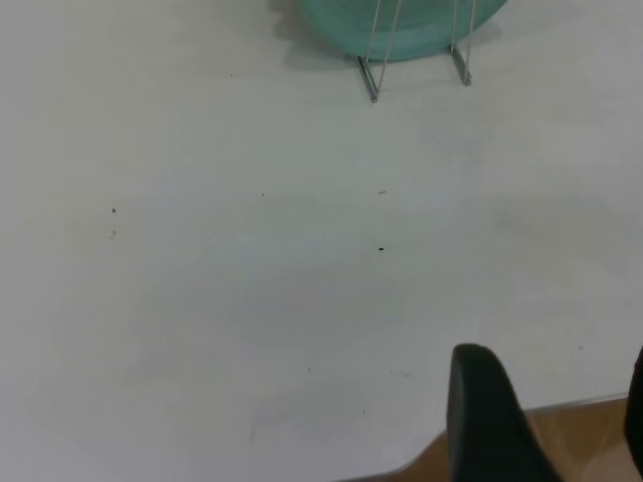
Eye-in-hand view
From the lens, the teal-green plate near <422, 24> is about 53.5 cm away.
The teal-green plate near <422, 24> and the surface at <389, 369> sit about 29.9 cm from each other.
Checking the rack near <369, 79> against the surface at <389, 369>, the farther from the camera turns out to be the rack near <369, 79>.
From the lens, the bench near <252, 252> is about 47.3 cm away.
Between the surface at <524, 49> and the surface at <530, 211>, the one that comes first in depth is the surface at <530, 211>.
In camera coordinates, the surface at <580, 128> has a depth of 51.7 cm.
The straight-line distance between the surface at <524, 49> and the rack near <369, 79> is 14.5 cm.
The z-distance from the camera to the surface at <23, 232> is 48.6 cm.
